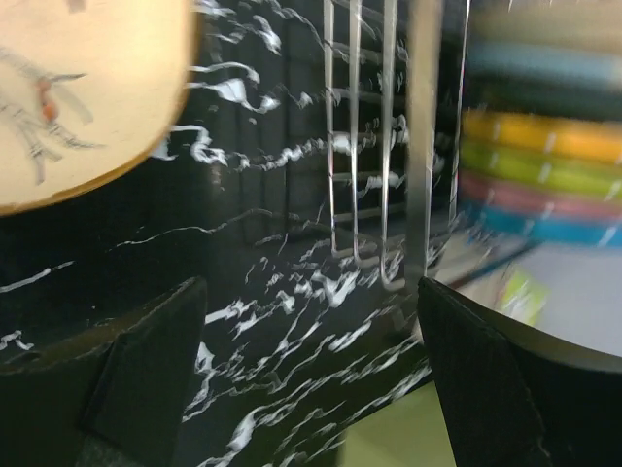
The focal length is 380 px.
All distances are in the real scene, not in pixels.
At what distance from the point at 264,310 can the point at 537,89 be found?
0.282 m

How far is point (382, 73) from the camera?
0.335 meters

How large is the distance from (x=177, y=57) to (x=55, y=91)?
6.2cm

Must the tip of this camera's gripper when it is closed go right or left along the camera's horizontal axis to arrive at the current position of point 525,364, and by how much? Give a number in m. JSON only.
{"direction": "right", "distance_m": 0.044}

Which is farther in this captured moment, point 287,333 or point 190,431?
point 287,333

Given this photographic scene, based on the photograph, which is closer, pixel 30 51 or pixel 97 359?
pixel 97 359

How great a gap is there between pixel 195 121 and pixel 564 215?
29.3 centimetres

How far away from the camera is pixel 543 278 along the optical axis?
1.803 feet

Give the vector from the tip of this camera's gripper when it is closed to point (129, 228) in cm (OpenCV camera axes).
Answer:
(-10.0, -2.5, 5.9)

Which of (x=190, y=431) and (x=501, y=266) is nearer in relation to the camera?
(x=190, y=431)

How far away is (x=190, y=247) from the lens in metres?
0.234

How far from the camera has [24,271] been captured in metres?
0.178

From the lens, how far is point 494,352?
0.088m

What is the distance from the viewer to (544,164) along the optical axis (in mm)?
313

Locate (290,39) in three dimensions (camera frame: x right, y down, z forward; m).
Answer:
(-0.017, -0.138, 0.263)

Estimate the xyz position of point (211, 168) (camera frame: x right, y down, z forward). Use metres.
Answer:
(-0.064, -0.043, 0.236)

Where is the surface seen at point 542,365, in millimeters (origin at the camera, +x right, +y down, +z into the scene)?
(42, 24, 69)

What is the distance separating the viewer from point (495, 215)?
1.159 ft

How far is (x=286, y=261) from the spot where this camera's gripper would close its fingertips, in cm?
14.0

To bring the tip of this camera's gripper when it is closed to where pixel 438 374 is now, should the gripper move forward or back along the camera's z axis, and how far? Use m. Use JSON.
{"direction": "back", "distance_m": 0.022}

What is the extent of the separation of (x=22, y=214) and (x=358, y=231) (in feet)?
0.791

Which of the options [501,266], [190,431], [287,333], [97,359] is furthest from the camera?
[501,266]

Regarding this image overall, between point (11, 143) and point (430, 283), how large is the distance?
0.184 meters

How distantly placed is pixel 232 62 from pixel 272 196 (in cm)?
8.9

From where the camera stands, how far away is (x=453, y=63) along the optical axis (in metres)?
0.413

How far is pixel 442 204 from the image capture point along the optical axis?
0.433m

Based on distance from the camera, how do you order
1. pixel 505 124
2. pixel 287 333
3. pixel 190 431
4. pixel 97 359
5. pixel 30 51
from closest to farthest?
1. pixel 97 359
2. pixel 30 51
3. pixel 190 431
4. pixel 287 333
5. pixel 505 124
